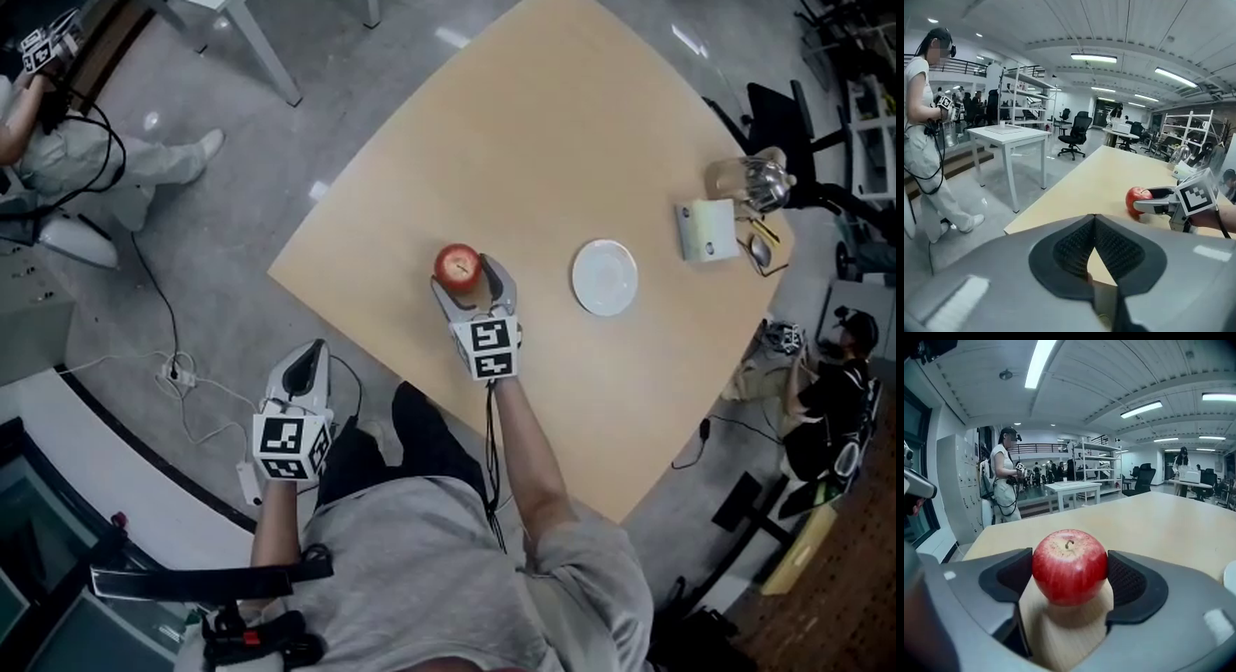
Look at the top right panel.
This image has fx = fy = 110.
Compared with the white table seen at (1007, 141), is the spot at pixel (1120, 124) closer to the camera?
Nope.

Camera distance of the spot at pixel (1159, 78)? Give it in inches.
Roughly 95.3 inches.

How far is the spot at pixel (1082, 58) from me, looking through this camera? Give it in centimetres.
Roughly 219.5 centimetres.

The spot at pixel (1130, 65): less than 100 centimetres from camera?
Nope.

